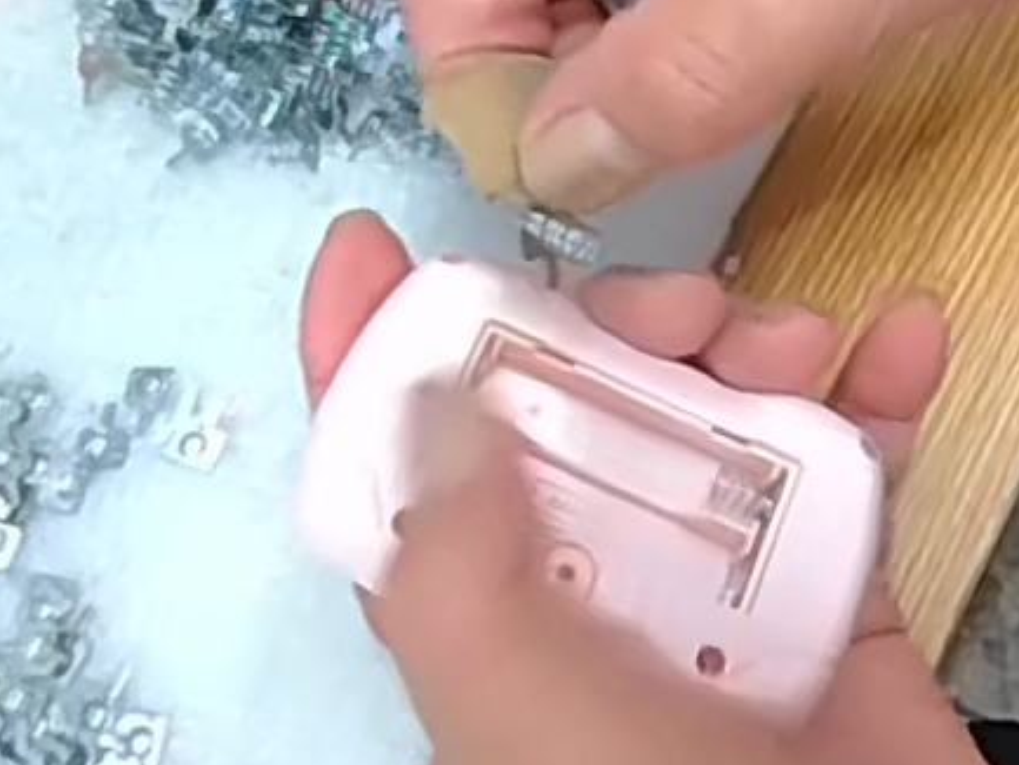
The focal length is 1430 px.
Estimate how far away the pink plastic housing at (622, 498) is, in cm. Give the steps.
Endpoints: (319, 398), (879, 560)
True span: about 8.8 cm
Span in the image = sqrt((879 - 319)^2 + (560 - 398)^2) = 583 px
Depth = focal length * true span / span in the image = 1430 * 8.8 / 583 = 21.6 cm
